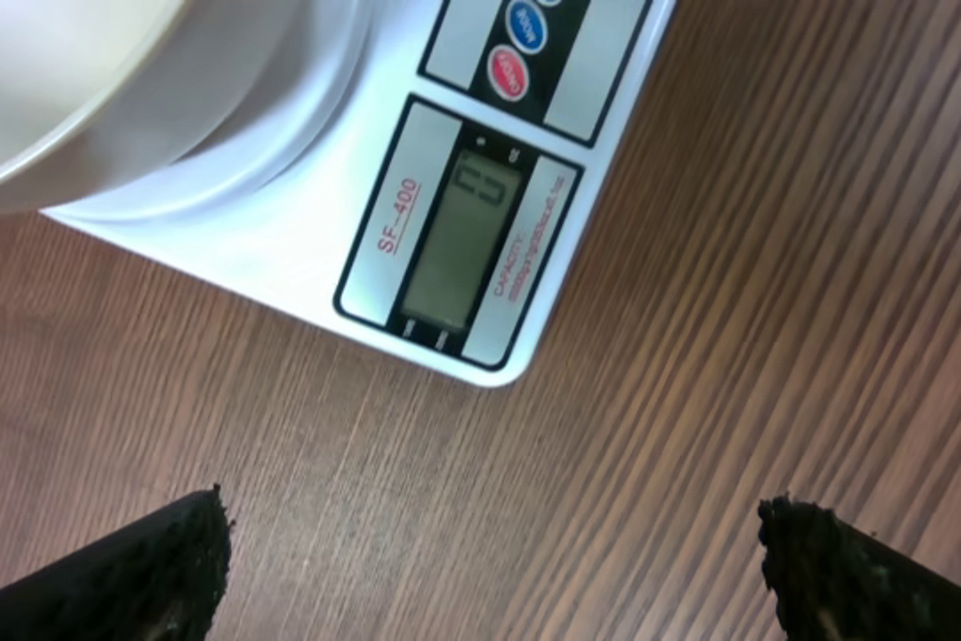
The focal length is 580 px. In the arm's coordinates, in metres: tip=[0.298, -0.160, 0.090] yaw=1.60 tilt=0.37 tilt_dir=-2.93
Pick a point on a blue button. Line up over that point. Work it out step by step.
Blue button: at (527, 25)
Spot straight below the gripper: (528, 393)
Gap right in the image ≈ -0.001 m
Gap up in the image ≈ 0.112 m
Image right, in the arm's axes = (cos(yaw), sin(yaw)) = (cos(1.60), sin(1.60)) = (-0.029, 1.000)
Image up, in the arm's axes = (-sin(yaw), cos(yaw)) = (-1.000, -0.029)
Move = gap right × image right + gap up × image up = -0.001 × (-0.029, 1.000) + 0.112 × (-1.000, -0.029) = (-0.112, -0.004) m
New position = tip + move = (0.298, -0.160) + (-0.112, -0.004) = (0.186, -0.164) m
Distance to move = √((-0.112)² + (-0.004)²) = 0.112 m
Lined up already (within 0.02 m)? 0.112 ≥ 0.02, so no
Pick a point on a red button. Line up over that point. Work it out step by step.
Red button: at (506, 70)
Spot straight below the gripper: (528, 393)
Gap right in the image ≈ -0.007 m
Gap up in the image ≈ 0.099 m
Image right, in the arm's axes = (cos(yaw), sin(yaw)) = (cos(1.60), sin(1.60)) = (-0.029, 1.000)
Image up, in the arm's axes = (-sin(yaw), cos(yaw)) = (-1.000, -0.029)
Move = gap right × image right + gap up × image up = -0.007 × (-0.029, 1.000) + 0.099 × (-1.000, -0.029) = (-0.099, -0.010) m
New position = tip + move = (0.298, -0.160) + (-0.099, -0.010) = (0.199, -0.170) m
Distance to move = √((-0.099)² + (-0.010)²) = 0.100 m
Lined up already (within 0.02 m)? 0.100 ≥ 0.02, so no
